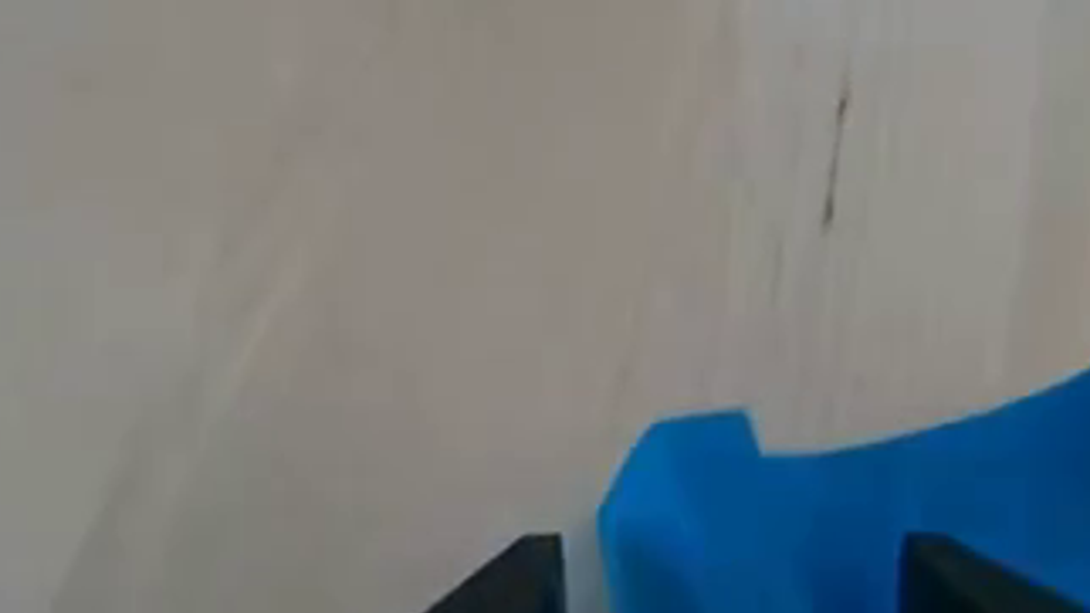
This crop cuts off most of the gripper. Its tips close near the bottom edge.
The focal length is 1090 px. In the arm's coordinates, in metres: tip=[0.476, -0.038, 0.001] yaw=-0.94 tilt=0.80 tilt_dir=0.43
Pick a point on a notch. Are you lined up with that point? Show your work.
Notch: at (739, 587)
Where the gripper would land, going straight down: (750, 591)
Gap right in the picture ≈ -0.002 m
Gap up in the picture ≈ 0.000 m
Picture right, in the arm's axes = (cos(yaw), sin(yaw)) = (cos(-0.94), sin(-0.94)) = (0.590, -0.808)
Picture up, in the arm's axes = (-sin(yaw), cos(yaw)) = (0.808, 0.590)
Move = gap right × picture right + gap up × picture up = -0.002 × (0.590, -0.808) + 0.000 × (0.808, 0.590) = (-0.001, 0.002) m
Target = tip + move = (0.476, -0.038) + (-0.001, 0.002) = (0.475, -0.036) m
Distance to move = √((-0.001)² + 0.002²) = 0.002 m
Lined up (within 0.02 m)? 0.002 < 0.02, so yes
